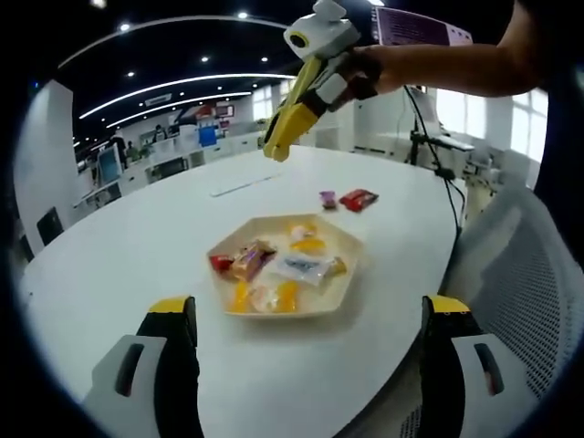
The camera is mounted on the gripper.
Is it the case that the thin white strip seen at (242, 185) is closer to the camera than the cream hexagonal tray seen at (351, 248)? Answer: Nope
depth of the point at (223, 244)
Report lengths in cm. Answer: About 27.8 cm
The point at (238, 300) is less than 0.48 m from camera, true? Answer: Yep
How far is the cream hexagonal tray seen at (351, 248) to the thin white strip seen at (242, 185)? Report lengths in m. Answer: About 0.452 m
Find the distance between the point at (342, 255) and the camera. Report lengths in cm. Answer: About 27.9 cm
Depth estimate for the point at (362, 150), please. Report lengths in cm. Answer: About 478.9 cm
